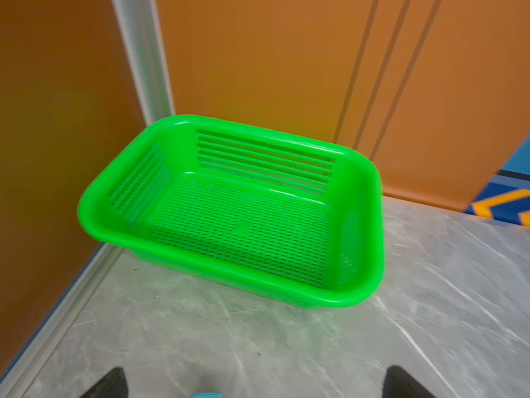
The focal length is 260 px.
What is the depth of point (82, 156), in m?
0.37
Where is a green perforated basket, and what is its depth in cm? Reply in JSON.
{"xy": [249, 207], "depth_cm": 46.3}
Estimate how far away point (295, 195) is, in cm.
47.8
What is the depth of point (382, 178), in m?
0.51
